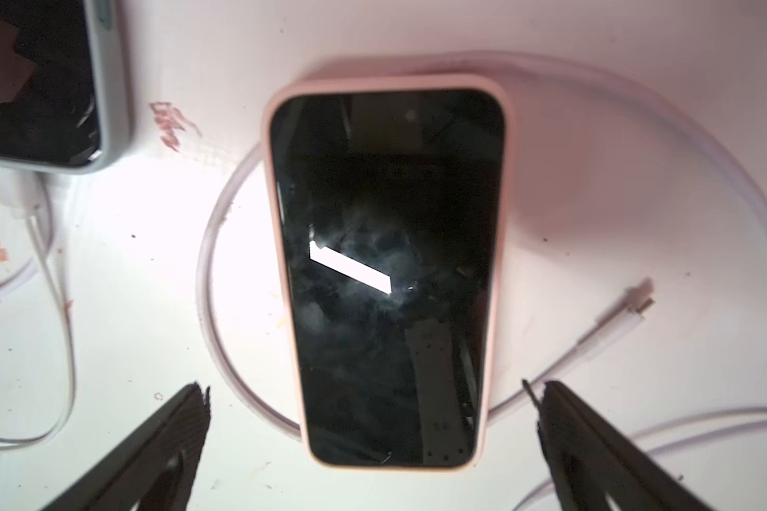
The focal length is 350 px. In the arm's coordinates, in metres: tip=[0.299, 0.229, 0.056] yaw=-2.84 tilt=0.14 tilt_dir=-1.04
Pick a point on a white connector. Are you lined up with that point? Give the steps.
White connector: pixel (16, 194)
Going straight down, the gripper lands at: (372, 322)
Error right in the image ≈ -0.119 m
Error up in the image ≈ 0.043 m
Image right, in the arm's axes = (cos(yaw), sin(yaw)) = (cos(-2.84), sin(-2.84)) = (-0.955, -0.297)
Image up, in the arm's axes = (-sin(yaw), cos(yaw)) = (0.297, -0.955)
Move = error right * image right + error up * image up = -0.119 * (-0.955, -0.297) + 0.043 * (0.297, -0.955) = (0.126, -0.006) m
New position = tip + move = (0.299, 0.229) + (0.126, -0.006) = (0.425, 0.223) m
Distance to move = sqrt(0.126^2 + (-0.006)^2) = 0.126 m
Lined up (within 0.02 m)? 0.126 >= 0.02, so no
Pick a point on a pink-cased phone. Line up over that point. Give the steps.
Pink-cased phone: pixel (387, 277)
Going straight down, the gripper lands at: (372, 322)
Error right in the image ≈ 0.005 m
Error up in the image ≈ 0.017 m
Image right, in the arm's axes = (cos(yaw), sin(yaw)) = (cos(-2.84), sin(-2.84)) = (-0.955, -0.297)
Image up, in the arm's axes = (-sin(yaw), cos(yaw)) = (0.297, -0.955)
Move = error right * image right + error up * image up = 0.005 * (-0.955, -0.297) + 0.017 * (0.297, -0.955) = (0.000, -0.018) m
New position = tip + move = (0.299, 0.229) + (0.000, -0.018) = (0.299, 0.211) m
Distance to move = sqrt(0.000^2 + (-0.018)^2) = 0.018 m
Lined up to begin with (within 0.02 m)? 0.018 < 0.02, so yes
